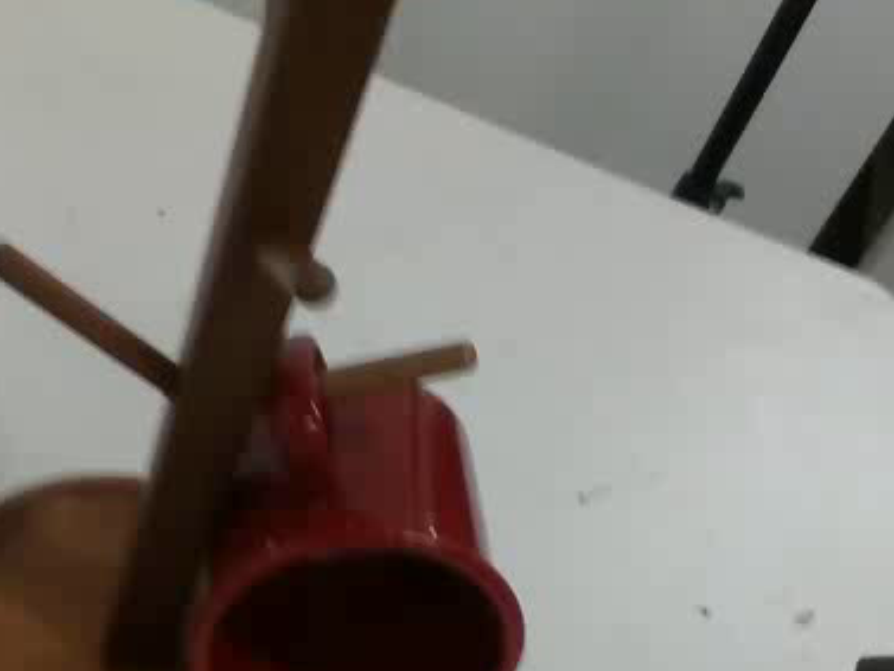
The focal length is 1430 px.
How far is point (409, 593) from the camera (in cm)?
47.7
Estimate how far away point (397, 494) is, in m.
0.400
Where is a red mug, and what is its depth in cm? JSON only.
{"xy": [354, 629], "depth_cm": 47.8}
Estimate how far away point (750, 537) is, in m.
0.647
